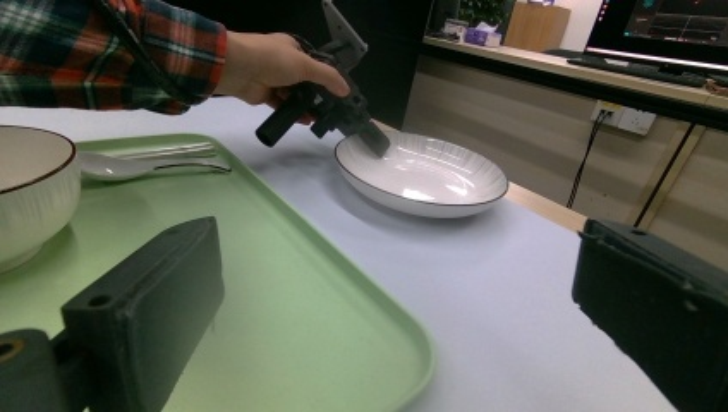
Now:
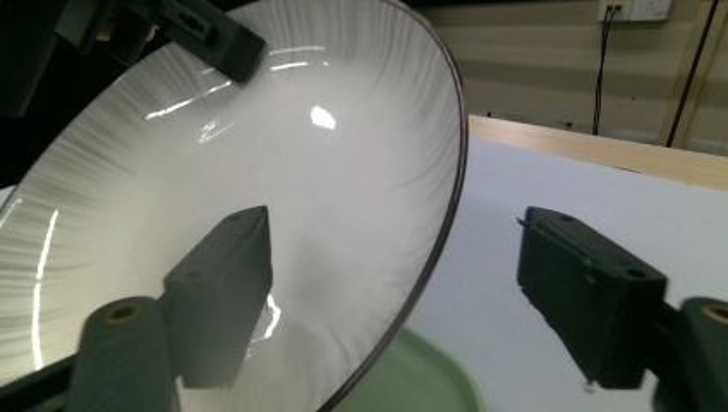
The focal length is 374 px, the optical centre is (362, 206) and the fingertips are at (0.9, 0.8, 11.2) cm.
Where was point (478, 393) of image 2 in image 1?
[433, 354]
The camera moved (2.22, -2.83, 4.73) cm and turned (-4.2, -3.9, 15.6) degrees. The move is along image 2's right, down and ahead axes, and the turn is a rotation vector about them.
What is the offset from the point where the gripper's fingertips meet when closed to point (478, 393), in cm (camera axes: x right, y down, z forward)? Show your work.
In image 1: (433, 354)
Lens distortion: small
Corrected for the turn = (433, 354) rotated by (4.2, 3.9, -15.6) degrees = (491, 298)
Disparity in y = 298 - 393 = -95 px
Pixels from centre = 298 - 206 = 92 px
Depth = (focal length · move down - pixels from centre · move ahead) / disparity = (374 · (-2.83) - 92 · 4.73) / (-95) = (-1058.42 - 435.16) / (-95) = -1493.58 / (-95) = 15.7 cm
Right of the camera = (x - centre x) · depth / focal length = (478 - 362) · 15.7 / 374 = 4.9 cm
Down from the camera = (y - centre y) · depth / focal length = (393 - 206) · 15.7 / 374 = 7.9 cm
Offset = (right, down, depth) - fingertips = (4.9, 7.9, 15.7) - (0.9, 0.8, 11.2) = (4.0, 7.1, 4.5) cm
Would closing now pinch that exact spot? no
